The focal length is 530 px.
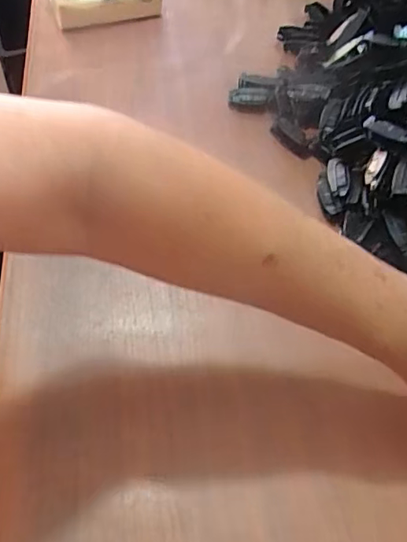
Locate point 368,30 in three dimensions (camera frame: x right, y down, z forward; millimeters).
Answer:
(181, -264, 565)

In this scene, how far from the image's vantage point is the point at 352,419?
0.396m

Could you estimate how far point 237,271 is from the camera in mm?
275

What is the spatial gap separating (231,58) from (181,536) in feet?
1.670

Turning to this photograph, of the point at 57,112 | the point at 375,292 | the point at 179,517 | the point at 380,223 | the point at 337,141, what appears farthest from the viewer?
the point at 337,141

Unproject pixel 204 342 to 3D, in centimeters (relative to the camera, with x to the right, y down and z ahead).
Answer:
(0.0, 5.3, 42.1)

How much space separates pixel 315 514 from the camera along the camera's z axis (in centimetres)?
36.1

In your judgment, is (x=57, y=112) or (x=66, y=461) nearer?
(x=57, y=112)

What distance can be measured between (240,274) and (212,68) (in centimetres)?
43.0

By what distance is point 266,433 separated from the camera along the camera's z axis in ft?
1.272

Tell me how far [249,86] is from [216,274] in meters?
0.356

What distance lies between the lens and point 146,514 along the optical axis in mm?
354

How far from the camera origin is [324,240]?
11.49 inches

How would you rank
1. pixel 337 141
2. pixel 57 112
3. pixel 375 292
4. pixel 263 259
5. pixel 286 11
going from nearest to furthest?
1. pixel 57 112
2. pixel 263 259
3. pixel 375 292
4. pixel 337 141
5. pixel 286 11

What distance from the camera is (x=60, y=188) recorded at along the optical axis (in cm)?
23.1

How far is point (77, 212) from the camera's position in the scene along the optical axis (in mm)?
240

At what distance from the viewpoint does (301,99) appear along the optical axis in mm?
546

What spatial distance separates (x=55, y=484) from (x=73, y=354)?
86 mm

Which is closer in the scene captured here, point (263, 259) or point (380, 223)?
point (263, 259)

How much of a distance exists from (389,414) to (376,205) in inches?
6.65

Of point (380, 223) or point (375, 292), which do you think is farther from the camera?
point (380, 223)

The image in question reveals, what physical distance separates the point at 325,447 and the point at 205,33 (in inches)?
20.04

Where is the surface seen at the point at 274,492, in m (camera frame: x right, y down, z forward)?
(0.044, 0.139, 0.368)
